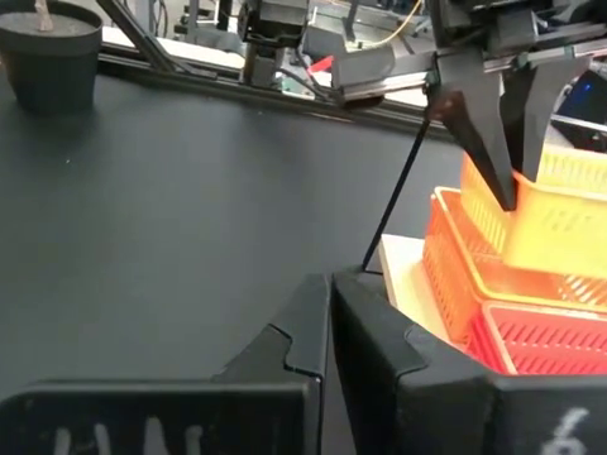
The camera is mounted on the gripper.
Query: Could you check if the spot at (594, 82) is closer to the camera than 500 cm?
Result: yes
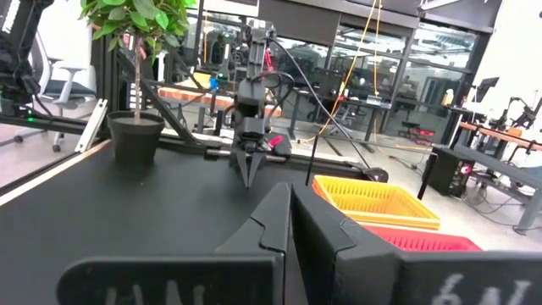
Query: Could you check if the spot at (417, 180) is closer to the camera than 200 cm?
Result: no
